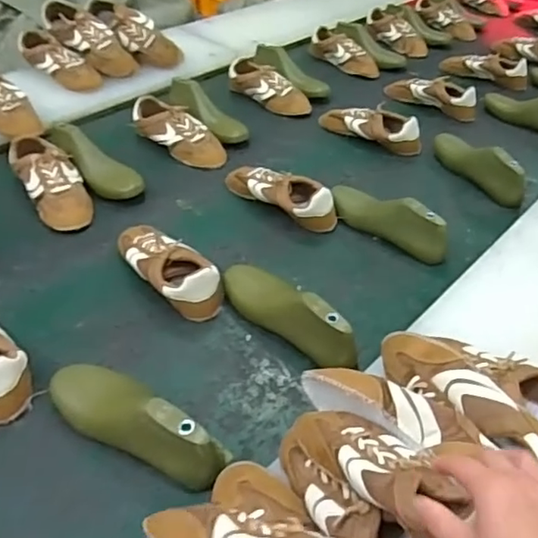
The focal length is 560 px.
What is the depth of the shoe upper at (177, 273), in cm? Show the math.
Edge pixels: (127, 228), (219, 312)
Physical size ≈ 18.8 cm
Size in the image = √((219 − 127)² + (312 − 228)²) = 125 px
Distance = focal length × physical size ÷ size in the image = 560 × 18.8 ÷ 125 = 84.2 cm
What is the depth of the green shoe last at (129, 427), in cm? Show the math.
Edge pixels: (51, 376), (225, 466)
Physical size ≈ 22.2 cm
Size in the image = √((225 − 51)² + (466 − 376)²) = 196 px
Distance = focal length × physical size ÷ size in the image = 560 × 22.2 ÷ 196 = 63.4 cm
